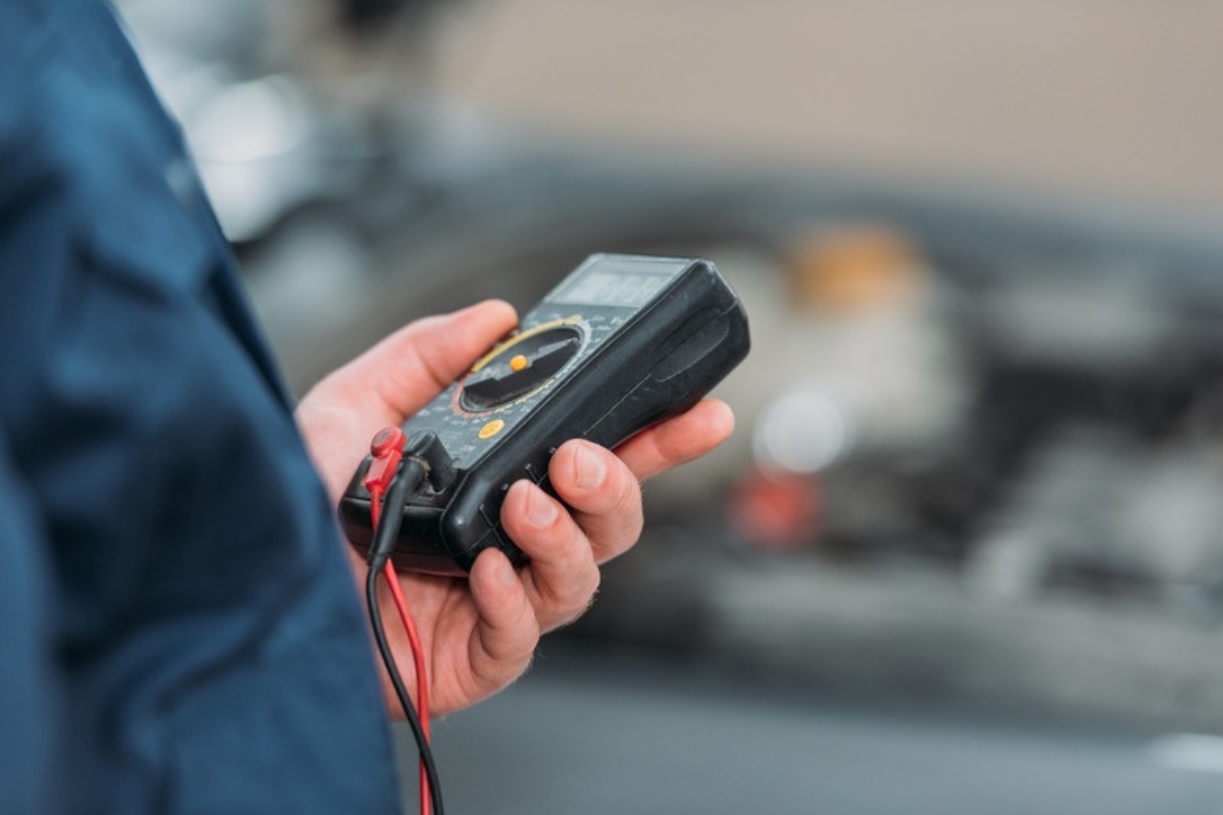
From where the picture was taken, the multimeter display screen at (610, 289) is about 57 cm away.
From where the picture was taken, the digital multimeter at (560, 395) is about 52 cm away.
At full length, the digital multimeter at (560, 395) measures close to 13 cm.
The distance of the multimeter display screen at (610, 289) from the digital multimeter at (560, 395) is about 6 cm.
